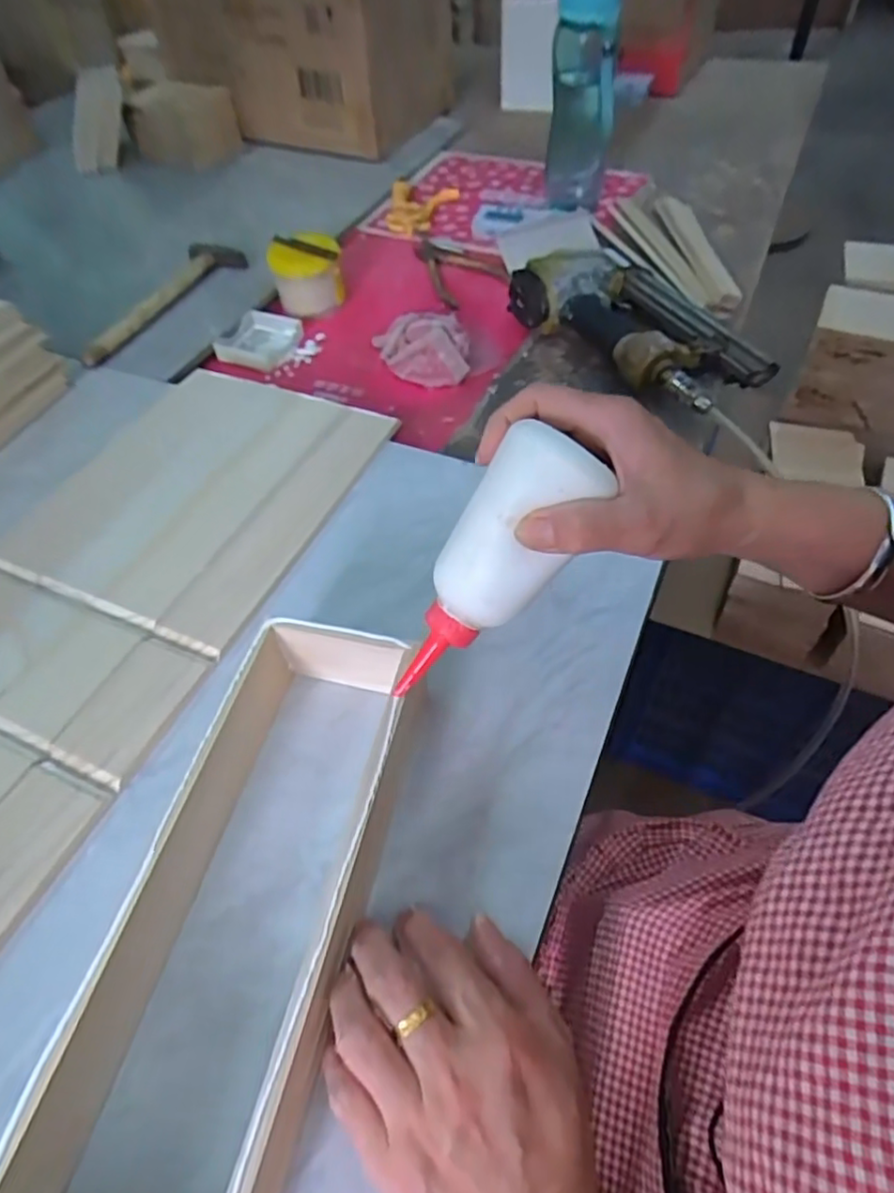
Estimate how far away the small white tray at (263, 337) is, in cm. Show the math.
Edges: (214, 341), (301, 341)
True size across the view: about 9.7 cm
Size in the image = 301 - 214 = 87 px
Focal length: about 640 px
Distance from the camera = focal length * true size / size in the image = 640 * 9.7 / 87 = 71.4 cm
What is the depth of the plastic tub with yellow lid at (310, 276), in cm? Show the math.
Edges: (305, 232), (305, 319)
True size across the view: about 9.9 cm
Size in the image = 319 - 232 = 87 px
Distance from the camera = focal length * true size / size in the image = 640 * 9.9 / 87 = 72.8 cm
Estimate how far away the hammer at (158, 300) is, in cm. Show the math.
Edges: (82, 357), (242, 251)
True size across the view: about 21.6 cm
Size in the image = sqrt((242 - 82)^2 + (357 - 251)^2) = 192 px
Distance from the camera = focal length * true size / size in the image = 640 * 21.6 / 192 = 72.0 cm
